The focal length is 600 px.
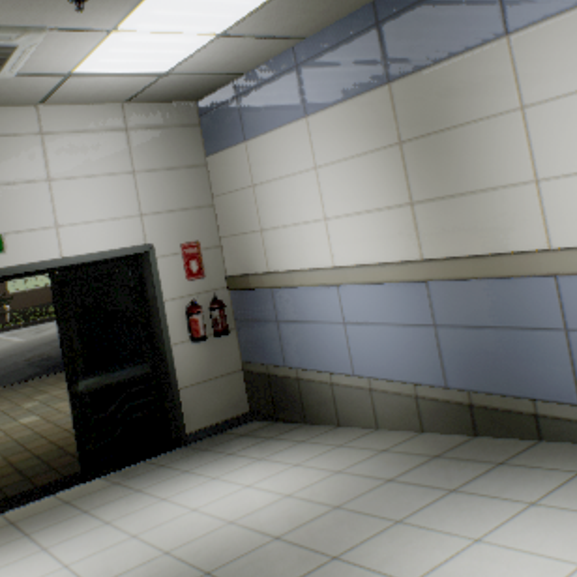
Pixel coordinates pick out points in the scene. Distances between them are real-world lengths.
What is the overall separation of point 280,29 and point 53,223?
2959mm

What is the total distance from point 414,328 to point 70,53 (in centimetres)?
365

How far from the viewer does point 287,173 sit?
6085 millimetres

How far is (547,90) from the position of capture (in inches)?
162

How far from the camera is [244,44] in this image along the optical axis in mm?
5234

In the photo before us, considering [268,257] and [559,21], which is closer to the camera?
[559,21]

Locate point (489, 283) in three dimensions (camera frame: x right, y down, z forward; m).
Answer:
(1.41, -0.07, 4.72)

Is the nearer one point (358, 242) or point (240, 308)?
point (358, 242)

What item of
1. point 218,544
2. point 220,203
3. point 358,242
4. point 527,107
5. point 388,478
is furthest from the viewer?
point 220,203

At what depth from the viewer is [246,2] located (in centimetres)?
429

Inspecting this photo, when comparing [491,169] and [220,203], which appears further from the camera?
[220,203]

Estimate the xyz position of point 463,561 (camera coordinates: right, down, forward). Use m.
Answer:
(0.78, 1.25, 3.18)

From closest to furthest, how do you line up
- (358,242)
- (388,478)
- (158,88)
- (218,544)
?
(218,544) < (388,478) < (358,242) < (158,88)

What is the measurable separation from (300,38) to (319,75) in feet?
1.32

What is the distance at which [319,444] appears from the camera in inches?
225

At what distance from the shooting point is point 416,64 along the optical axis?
15.5 feet

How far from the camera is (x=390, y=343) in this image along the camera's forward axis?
5.55 meters

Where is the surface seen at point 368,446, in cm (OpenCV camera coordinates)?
(60, 128, 536)

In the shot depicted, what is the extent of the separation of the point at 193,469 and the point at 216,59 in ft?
12.7

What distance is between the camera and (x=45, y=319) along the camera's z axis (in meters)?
24.5

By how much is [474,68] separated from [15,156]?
13.9 ft

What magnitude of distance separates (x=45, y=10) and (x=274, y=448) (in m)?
4.28

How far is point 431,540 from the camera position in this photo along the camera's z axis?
345cm
